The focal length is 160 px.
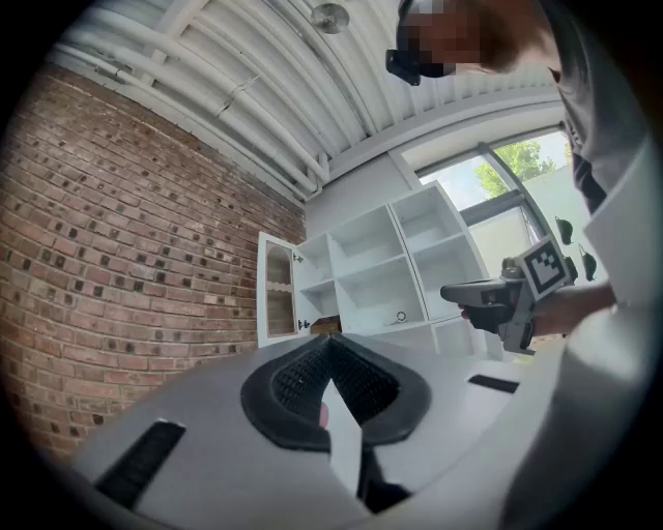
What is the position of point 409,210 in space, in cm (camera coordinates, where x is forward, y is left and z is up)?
(84.6, -48.0, 29.9)

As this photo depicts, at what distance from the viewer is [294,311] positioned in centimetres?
89.1

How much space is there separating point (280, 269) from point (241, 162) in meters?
0.955

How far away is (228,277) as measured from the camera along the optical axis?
739 mm

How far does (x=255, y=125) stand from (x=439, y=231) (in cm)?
148.2

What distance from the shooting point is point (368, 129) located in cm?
122.1

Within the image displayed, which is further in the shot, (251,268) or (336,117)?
(336,117)

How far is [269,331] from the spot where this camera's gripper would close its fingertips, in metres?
0.741

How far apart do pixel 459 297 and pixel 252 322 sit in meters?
0.893

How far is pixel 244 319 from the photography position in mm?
742

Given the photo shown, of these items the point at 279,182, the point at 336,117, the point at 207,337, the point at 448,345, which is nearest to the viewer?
the point at 207,337

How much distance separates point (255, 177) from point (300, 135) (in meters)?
0.596

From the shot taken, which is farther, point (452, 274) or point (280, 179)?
point (280, 179)

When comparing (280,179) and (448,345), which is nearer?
(448,345)

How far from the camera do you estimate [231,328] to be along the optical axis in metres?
0.661

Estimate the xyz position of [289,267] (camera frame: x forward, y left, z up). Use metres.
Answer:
(0.990, 0.257, -0.045)

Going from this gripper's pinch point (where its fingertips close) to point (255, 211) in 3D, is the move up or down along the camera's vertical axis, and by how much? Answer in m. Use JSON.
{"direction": "up", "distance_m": 0.412}

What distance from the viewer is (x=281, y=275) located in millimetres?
909

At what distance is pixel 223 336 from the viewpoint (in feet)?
2.001

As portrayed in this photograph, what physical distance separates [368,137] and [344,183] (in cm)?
55.4

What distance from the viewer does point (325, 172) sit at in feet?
4.245

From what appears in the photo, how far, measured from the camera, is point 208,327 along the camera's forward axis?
0.569m

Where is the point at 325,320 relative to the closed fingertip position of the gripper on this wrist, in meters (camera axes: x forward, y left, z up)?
(0.829, 0.030, -0.322)

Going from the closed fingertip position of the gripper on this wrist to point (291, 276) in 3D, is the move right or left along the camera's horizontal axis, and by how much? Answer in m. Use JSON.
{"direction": "left", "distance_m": 0.249}

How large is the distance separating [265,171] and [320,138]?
23.76 inches

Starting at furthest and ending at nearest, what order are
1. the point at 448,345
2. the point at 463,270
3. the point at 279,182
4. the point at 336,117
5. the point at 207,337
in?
the point at 279,182, the point at 336,117, the point at 463,270, the point at 448,345, the point at 207,337

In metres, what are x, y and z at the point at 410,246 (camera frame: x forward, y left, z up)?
(0.910, -0.511, 0.087)
